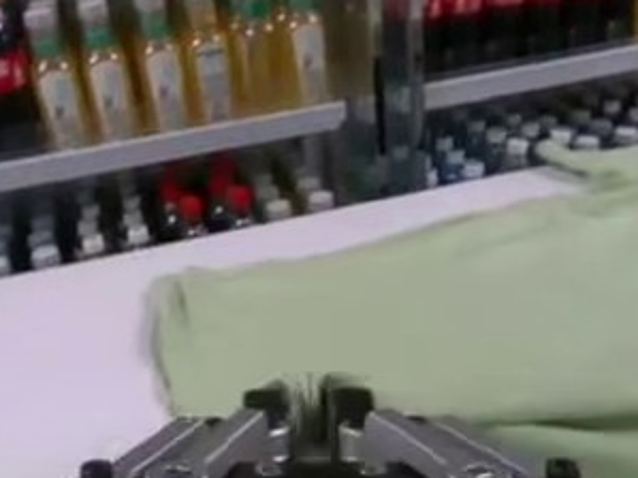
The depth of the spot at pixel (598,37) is 118.1 centimeters.
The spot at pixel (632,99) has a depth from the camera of 139.3 centimeters.
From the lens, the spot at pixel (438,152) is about 127.6 centimeters away.
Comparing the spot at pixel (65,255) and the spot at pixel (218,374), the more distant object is the spot at pixel (65,255).
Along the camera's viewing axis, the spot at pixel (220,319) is 41.3 centimeters out.
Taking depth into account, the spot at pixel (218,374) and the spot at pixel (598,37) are 104.0 centimeters apart.
